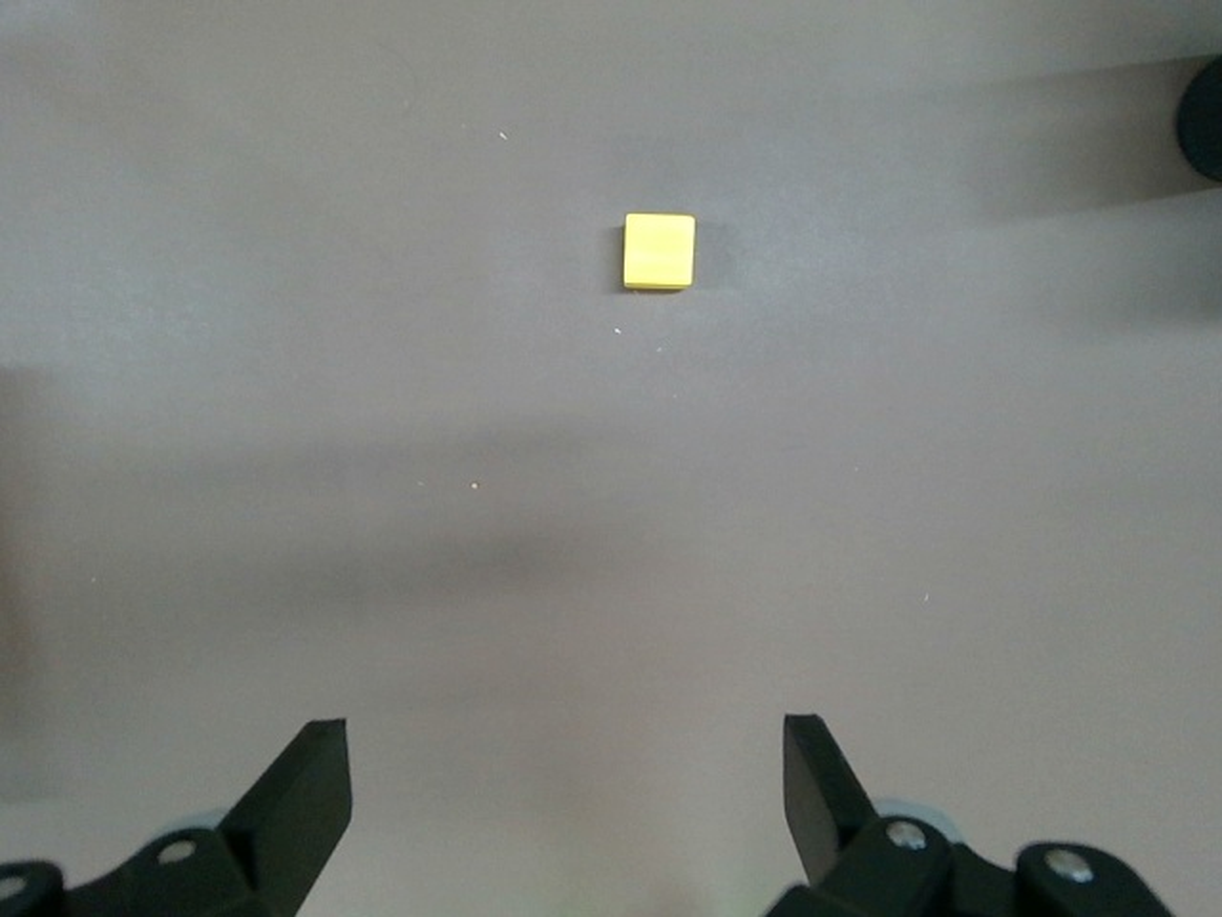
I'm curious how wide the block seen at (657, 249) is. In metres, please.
Approx. 0.052 metres.
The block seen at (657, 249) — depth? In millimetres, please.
Approx. 533 millimetres.
